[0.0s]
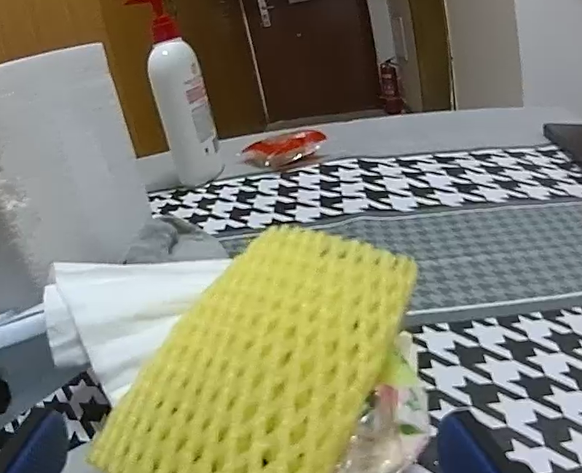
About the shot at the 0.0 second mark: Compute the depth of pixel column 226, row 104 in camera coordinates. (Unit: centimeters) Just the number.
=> 264.0
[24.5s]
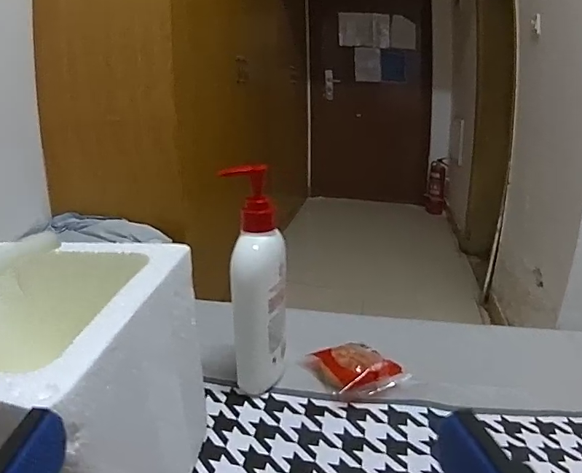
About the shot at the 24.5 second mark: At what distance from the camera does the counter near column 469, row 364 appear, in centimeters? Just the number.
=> 41.5
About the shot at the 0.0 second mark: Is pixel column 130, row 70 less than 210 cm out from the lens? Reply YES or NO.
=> YES
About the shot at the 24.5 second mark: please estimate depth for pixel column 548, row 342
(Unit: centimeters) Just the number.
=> 44.3
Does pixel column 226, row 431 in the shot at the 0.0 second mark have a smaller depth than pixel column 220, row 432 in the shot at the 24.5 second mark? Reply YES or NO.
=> YES
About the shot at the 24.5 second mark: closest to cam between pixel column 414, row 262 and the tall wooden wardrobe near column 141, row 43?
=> tall wooden wardrobe near column 141, row 43
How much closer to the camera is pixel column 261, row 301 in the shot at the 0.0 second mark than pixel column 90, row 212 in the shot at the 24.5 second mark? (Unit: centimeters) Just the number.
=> 138.7
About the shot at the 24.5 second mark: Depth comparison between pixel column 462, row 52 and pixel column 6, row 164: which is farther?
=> pixel column 462, row 52
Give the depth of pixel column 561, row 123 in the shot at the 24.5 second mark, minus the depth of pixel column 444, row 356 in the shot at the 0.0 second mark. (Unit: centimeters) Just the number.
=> 105.1
